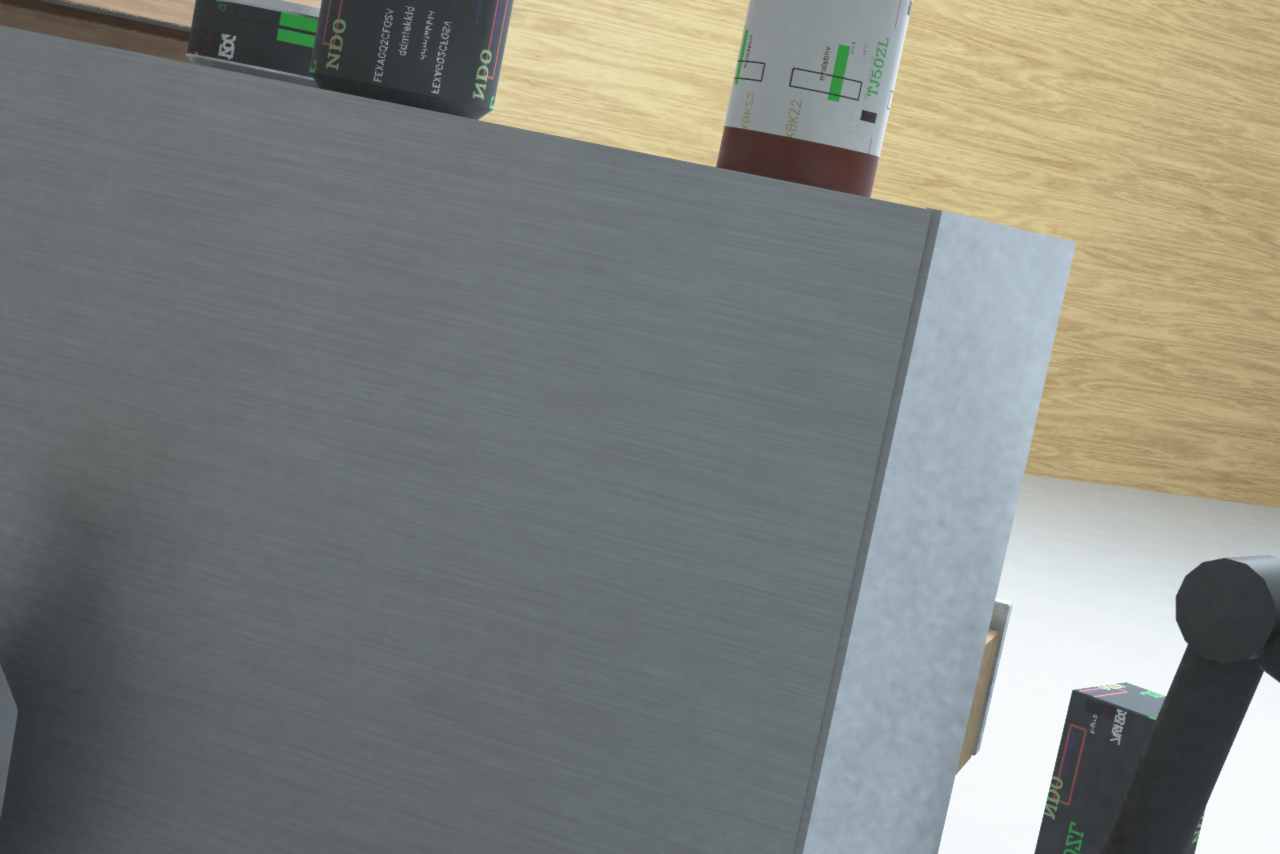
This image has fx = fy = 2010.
> At what distance from the camera does the spot at pixel <1277, 544> appear? Answer in cm.
about 386 centimeters
> So how far away from us is the spot at pixel <269, 328> in this picture? Answer in cm.
about 72 centimeters
> What distance separates the spot at pixel <1085, 554> from the camera? Answer in cm.
about 324 centimeters
> Estimate the camera's range to the spot at pixel <1041, 798>. Answer in cm.
about 176 centimeters
